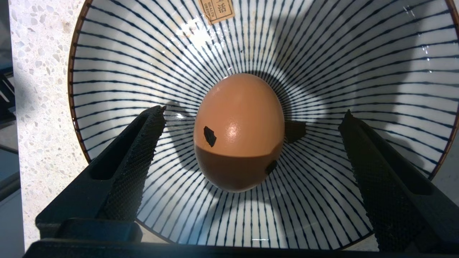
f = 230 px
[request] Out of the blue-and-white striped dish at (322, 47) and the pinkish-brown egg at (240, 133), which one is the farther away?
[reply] The blue-and-white striped dish is deeper.
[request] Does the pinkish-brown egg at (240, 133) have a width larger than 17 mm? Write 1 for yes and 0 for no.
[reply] 1
